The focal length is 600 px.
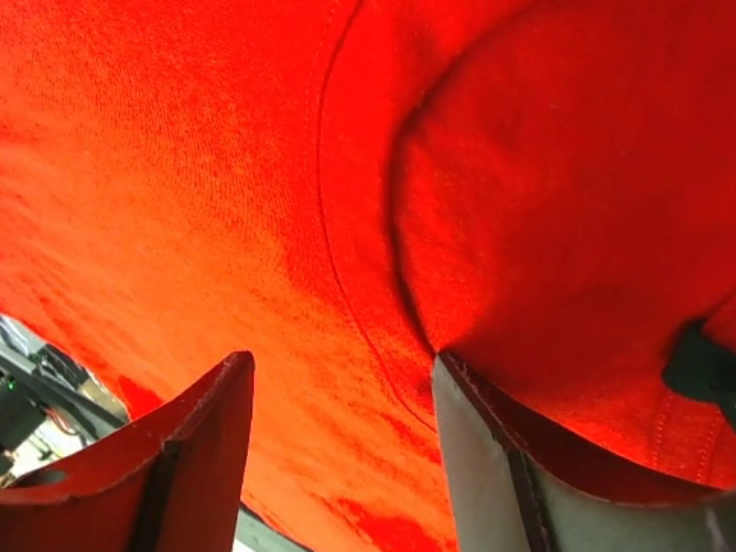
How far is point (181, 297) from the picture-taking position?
21.4cm

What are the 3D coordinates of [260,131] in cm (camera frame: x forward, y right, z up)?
(12.7, -2.3, 3.1)

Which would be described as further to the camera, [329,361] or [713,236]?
[329,361]

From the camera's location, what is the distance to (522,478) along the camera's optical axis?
7.8cm

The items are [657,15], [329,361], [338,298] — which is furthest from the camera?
[329,361]

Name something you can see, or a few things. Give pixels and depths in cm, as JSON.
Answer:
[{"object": "collar", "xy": [367, 219], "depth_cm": 12.6}, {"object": "dark neck label", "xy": [712, 371], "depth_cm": 10.3}]

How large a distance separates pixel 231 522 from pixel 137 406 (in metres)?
0.266

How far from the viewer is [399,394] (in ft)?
0.554

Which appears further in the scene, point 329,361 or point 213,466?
point 329,361

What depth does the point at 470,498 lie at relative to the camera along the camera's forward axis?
0.109m

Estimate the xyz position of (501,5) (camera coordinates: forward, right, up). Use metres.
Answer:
(0.081, 0.018, 0.037)

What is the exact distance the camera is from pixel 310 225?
0.139m

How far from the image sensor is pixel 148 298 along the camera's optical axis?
0.234m

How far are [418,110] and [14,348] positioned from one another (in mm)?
638

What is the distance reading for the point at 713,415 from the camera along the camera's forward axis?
0.370 ft

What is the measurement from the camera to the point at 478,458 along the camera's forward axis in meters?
0.102

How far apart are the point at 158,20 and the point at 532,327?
9.9 cm

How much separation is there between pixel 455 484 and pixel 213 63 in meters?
0.100
